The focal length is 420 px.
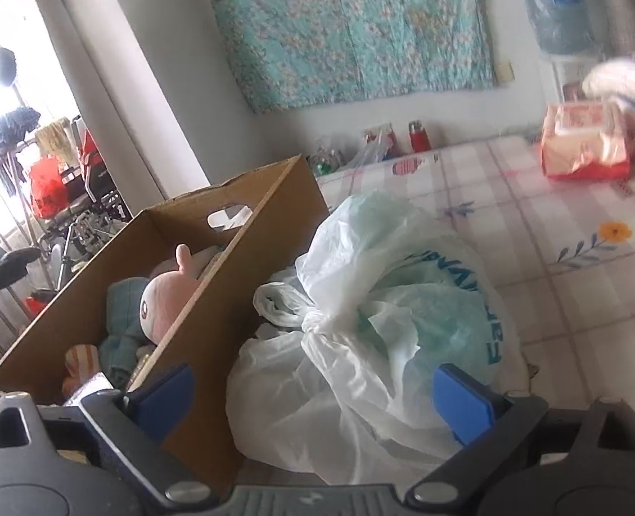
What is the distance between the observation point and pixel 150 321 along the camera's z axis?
1.440ft

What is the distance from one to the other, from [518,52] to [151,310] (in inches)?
74.21

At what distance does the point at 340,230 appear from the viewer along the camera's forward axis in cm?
31.0

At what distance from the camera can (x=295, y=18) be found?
178.7 centimetres

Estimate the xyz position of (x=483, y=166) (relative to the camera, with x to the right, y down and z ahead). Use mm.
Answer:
(241, -134, 570)

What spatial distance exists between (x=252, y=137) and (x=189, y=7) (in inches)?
30.57

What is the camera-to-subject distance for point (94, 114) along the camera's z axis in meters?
1.56

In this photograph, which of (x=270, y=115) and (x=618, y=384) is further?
(x=270, y=115)

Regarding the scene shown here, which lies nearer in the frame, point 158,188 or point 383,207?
point 383,207

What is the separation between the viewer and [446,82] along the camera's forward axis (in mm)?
1790

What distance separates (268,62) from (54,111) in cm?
166.7

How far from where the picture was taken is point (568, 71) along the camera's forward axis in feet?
4.50

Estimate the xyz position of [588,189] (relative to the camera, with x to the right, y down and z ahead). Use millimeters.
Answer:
(319, -83, 420)

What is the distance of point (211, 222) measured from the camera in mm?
645

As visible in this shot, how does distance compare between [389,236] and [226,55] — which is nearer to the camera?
[389,236]

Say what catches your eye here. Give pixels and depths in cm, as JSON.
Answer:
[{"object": "checked sheet", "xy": [604, 266], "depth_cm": 31.8}, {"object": "red wipes pack", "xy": [588, 142], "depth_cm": 41.0}, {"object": "cardboard box", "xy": [216, 294], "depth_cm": 32.4}, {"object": "pink plush toy", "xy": [163, 297], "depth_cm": 44.2}]

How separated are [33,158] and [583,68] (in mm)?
3017

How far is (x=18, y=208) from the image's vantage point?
7.142 feet
